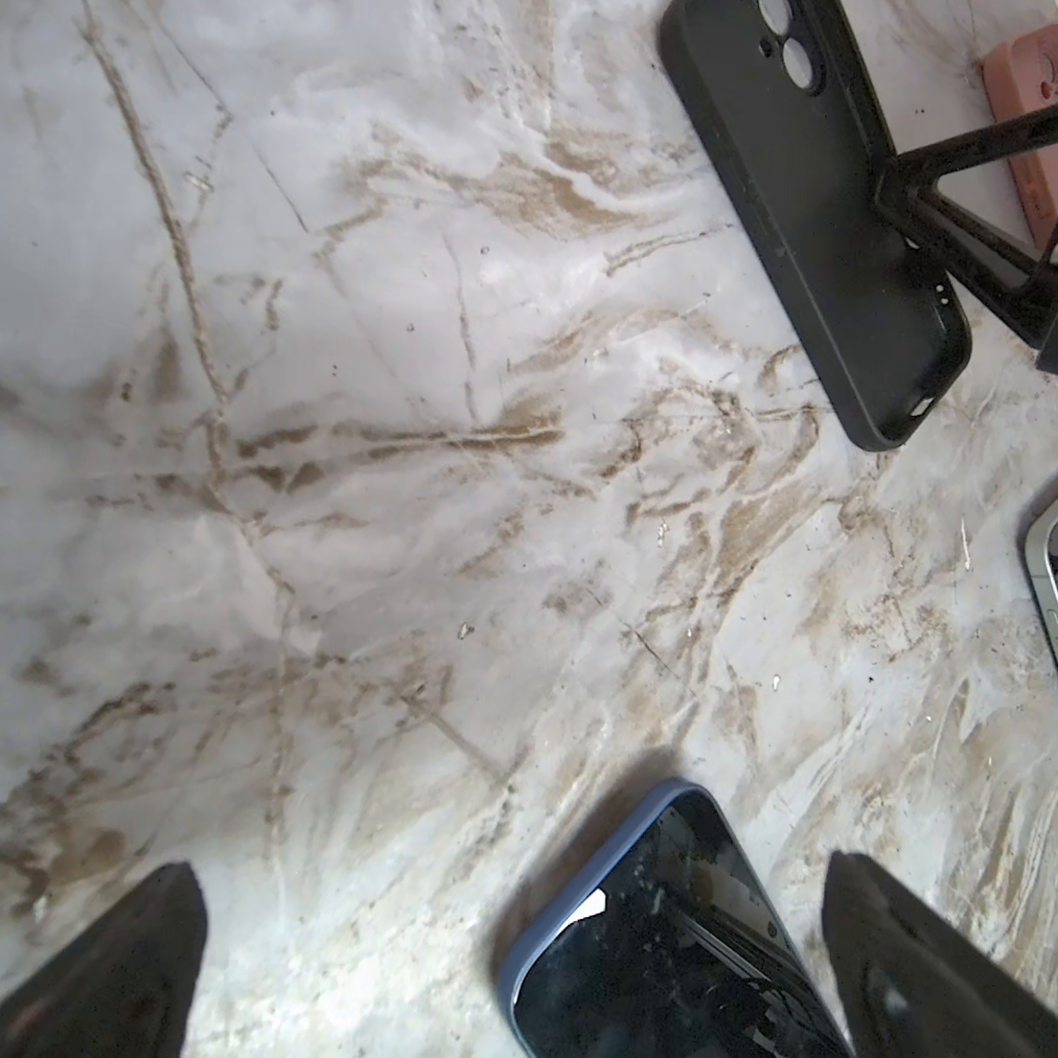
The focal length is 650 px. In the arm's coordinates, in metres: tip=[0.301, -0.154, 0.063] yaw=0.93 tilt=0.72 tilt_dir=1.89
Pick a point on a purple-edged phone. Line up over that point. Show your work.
Purple-edged phone: at (654, 980)
Spot straight below the gripper: (396, 804)
Offset right in the picture ≈ 0.063 m
Offset up in the picture ≈ -0.045 m
Picture right, in the arm's axes = (cos(yaw), sin(yaw)) = (cos(0.93), sin(0.93)) = (0.598, 0.802)
Picture up, in the arm's axes = (-sin(yaw), cos(yaw)) = (-0.802, 0.598)
Move = offset right · picture right + offset up · picture up = 0.063 · (0.598, 0.802) + (-0.045) · (-0.802, 0.598) = (0.074, 0.024) m
New position = tip + move = (0.301, -0.154) + (0.074, 0.024) = (0.375, -0.130) m
Distance to move = √(0.074² + 0.024²) = 0.078 m
Already lined up (within 0.02 m)? 0.078 ≥ 0.02, so no
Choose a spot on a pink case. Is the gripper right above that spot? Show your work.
Pink case: at (1043, 70)
Spot straight below the gripper: (396, 804)
Offset right in the picture ≈ 0.280 m
Offset up in the picture ≈ 0.257 m
Picture right, in the arm's axes = (cos(yaw), sin(yaw)) = (cos(0.93), sin(0.93)) = (0.598, 0.802)
Picture up, in the arm's axes = (-sin(yaw), cos(yaw)) = (-0.802, 0.598)
Move = offset right · picture right + offset up · picture up = 0.280 · (0.598, 0.802) + 0.257 · (-0.802, 0.598) = (-0.039, 0.378) m
New position = tip + move = (0.301, -0.154) + (-0.039, 0.378) = (0.262, 0.224) m
Distance to move = √((-0.039)² + 0.378²) = 0.380 m
Lined up (within 0.02 m)? 0.380 ≥ 0.02, so no
